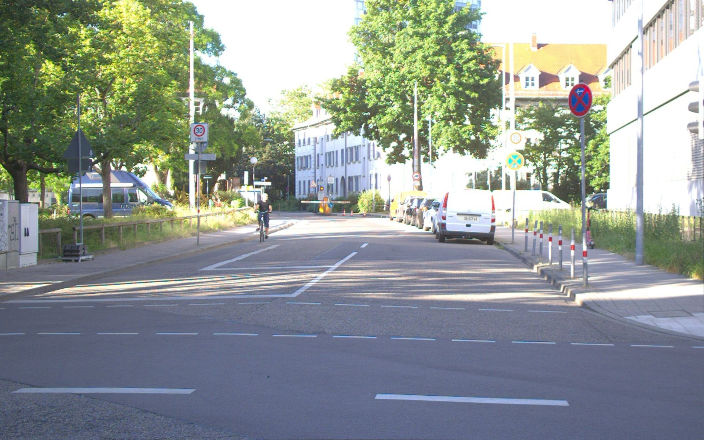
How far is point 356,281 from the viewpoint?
2327cm

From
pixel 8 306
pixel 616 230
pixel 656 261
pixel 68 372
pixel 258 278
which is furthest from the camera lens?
pixel 616 230

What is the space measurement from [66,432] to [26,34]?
74.8 feet

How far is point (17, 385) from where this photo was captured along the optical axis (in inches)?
421

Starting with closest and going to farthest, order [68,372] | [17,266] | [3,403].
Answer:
1. [3,403]
2. [68,372]
3. [17,266]

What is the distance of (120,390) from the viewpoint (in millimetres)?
10232

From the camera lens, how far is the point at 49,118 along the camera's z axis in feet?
120

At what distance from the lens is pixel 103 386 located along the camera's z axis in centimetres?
1039

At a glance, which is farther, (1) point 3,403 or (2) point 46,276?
(2) point 46,276

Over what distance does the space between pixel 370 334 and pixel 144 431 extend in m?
6.46

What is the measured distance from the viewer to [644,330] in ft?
51.9

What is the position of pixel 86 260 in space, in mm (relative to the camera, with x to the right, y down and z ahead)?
(-6290, 1068, 29998)

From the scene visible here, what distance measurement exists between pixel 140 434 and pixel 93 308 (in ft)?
34.6

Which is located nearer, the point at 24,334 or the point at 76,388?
the point at 76,388

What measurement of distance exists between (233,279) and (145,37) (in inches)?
769

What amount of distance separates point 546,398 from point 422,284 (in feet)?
42.0

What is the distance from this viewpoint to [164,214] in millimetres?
48556

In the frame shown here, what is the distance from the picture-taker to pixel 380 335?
14.5 m

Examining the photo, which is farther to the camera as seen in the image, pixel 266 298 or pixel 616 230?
pixel 616 230

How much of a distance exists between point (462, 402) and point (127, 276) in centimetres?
1813

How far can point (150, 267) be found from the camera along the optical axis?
29.6m

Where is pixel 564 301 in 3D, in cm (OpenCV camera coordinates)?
(346, 137, 2027)

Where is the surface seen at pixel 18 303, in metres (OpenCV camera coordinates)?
(-5.25, 1.39, 19.89)
